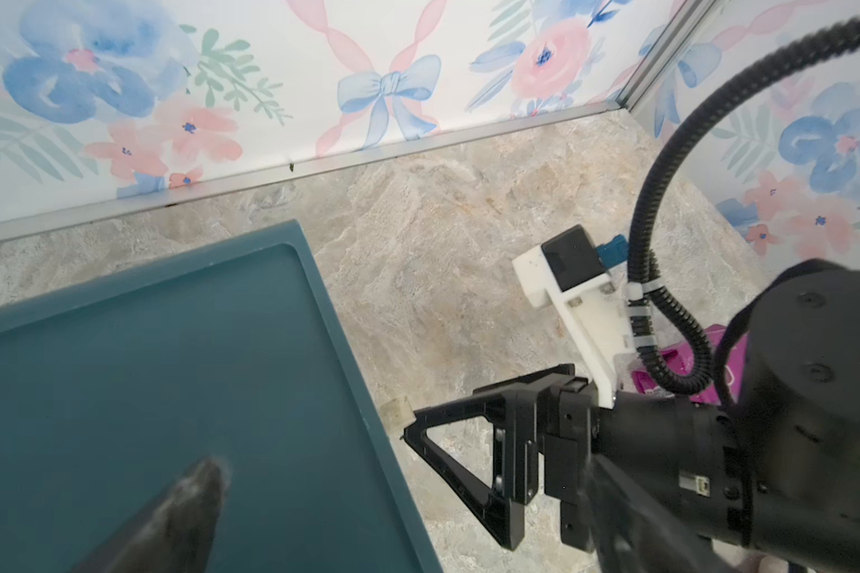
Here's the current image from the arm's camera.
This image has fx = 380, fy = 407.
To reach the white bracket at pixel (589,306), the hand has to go right.
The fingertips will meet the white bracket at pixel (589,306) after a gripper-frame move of 10.1 cm to the right, 2.7 cm down and 11.1 cm forward.
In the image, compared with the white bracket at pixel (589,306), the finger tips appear lower.
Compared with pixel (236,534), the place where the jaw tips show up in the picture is higher.
